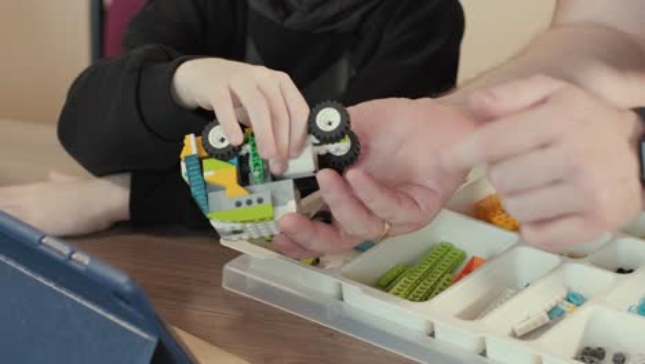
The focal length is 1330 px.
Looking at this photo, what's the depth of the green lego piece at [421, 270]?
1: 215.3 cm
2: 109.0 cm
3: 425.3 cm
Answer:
2
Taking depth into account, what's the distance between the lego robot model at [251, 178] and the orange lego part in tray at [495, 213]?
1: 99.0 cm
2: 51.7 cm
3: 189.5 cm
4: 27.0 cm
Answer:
4
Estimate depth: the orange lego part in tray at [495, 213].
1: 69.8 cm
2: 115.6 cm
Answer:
2
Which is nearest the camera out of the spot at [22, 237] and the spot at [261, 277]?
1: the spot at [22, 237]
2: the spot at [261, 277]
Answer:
1
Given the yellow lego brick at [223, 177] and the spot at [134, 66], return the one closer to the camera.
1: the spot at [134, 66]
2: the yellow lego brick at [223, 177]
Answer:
2
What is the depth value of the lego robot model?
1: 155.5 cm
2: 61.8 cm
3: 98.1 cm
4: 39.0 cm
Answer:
3
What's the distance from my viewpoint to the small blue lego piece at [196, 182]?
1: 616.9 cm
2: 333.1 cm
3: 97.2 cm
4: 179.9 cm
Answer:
3
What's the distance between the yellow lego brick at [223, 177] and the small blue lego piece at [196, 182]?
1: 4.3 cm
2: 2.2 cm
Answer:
2
